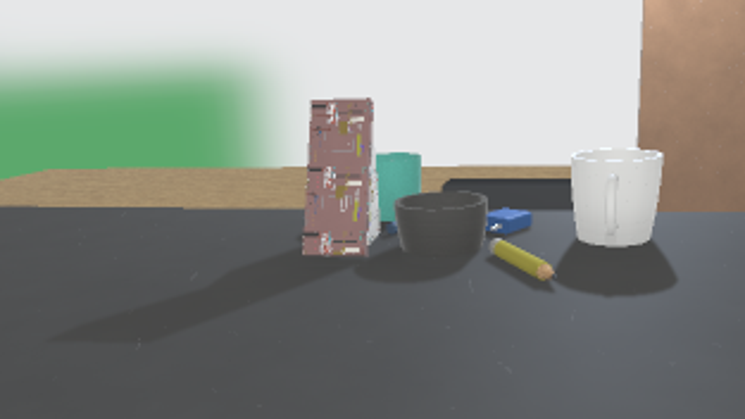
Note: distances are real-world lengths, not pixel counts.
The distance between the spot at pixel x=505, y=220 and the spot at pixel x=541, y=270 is 16.8 cm.
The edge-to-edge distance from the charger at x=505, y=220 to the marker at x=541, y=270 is 6.4 cm.
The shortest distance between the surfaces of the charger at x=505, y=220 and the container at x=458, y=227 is 1.4 cm.
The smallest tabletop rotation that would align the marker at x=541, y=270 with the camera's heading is 15°.
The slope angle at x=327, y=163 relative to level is 63°.
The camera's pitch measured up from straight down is 78°.
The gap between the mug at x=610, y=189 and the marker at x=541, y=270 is 7.7 cm.
